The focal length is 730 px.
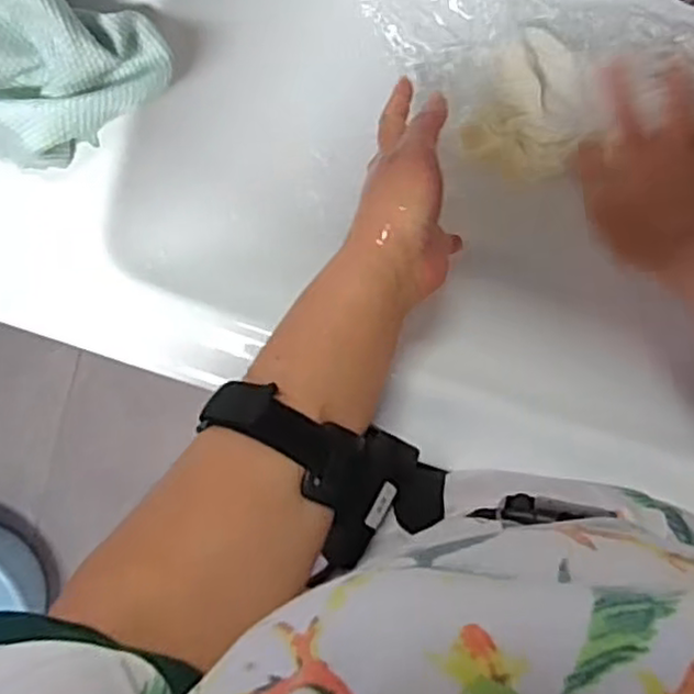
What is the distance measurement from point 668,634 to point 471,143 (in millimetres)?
383

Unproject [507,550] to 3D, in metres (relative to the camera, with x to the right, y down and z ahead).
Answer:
(0.055, 0.065, 0.261)

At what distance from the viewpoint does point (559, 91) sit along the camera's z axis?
48.7 cm

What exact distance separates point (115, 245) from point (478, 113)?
0.873 ft

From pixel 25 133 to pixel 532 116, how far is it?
1.096 feet

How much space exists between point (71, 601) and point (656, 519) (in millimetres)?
281

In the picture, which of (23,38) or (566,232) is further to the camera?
(566,232)

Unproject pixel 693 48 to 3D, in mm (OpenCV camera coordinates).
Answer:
(246, -211, 469)

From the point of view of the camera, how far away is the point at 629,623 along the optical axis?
201mm

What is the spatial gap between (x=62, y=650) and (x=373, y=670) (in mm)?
138

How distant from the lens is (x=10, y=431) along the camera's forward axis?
1.51 metres

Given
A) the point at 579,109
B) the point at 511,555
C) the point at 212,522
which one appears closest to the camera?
the point at 511,555

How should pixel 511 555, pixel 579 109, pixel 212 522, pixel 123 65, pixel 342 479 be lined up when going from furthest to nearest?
pixel 579 109
pixel 123 65
pixel 342 479
pixel 212 522
pixel 511 555

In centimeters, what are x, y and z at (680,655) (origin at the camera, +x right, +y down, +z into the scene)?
(8.1, 7.1, 18.9)

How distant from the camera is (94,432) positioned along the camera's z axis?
1.48 m

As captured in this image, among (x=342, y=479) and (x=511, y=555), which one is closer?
(x=511, y=555)

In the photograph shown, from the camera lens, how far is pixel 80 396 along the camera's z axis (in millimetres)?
1458

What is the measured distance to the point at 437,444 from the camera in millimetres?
467

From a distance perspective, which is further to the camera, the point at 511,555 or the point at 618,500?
the point at 618,500

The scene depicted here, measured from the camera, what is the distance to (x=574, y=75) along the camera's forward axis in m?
0.48

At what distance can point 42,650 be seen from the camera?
0.28 m

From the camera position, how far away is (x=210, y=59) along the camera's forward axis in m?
0.47

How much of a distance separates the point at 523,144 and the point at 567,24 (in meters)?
0.09
